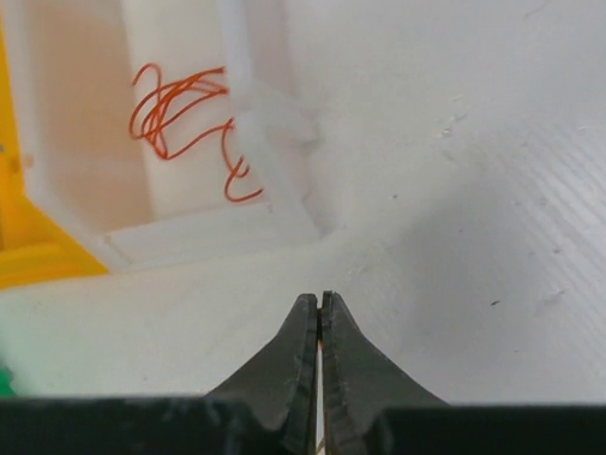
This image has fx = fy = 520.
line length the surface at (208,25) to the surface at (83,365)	22 centimetres
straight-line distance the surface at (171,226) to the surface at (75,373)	15 centimetres
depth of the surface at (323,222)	27 centimetres
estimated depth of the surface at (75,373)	34 centimetres
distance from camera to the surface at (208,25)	29 centimetres
